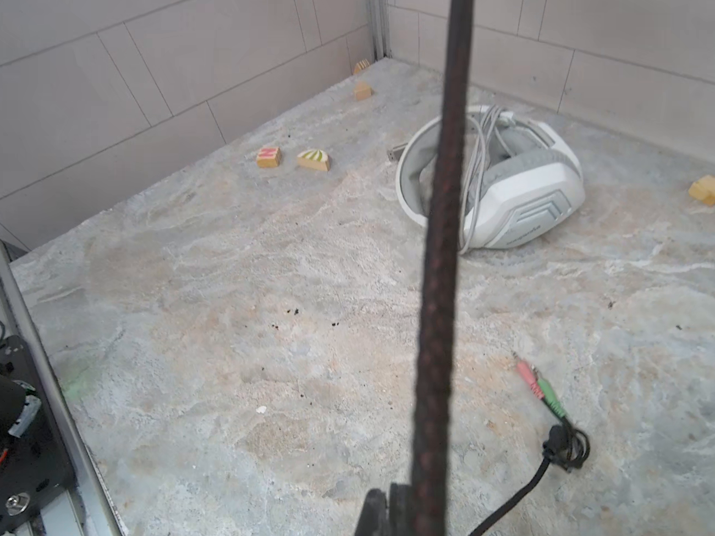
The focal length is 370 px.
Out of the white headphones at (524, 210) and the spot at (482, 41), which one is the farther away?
It would be the spot at (482, 41).
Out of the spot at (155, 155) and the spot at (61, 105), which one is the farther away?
It would be the spot at (155, 155).
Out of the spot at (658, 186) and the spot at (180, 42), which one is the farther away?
It would be the spot at (180, 42).
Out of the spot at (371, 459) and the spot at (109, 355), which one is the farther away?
It would be the spot at (109, 355).
